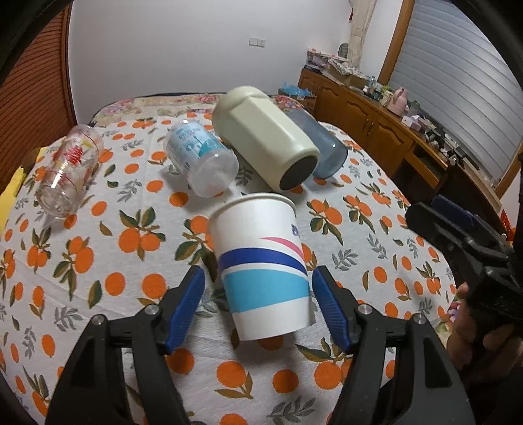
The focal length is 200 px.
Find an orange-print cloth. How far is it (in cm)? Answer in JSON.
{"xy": [135, 235], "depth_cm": 16.0}
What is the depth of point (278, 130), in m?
0.195
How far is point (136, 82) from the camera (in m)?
1.352
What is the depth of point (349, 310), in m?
0.075
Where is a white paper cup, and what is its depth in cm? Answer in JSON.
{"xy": [258, 253], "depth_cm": 10.8}
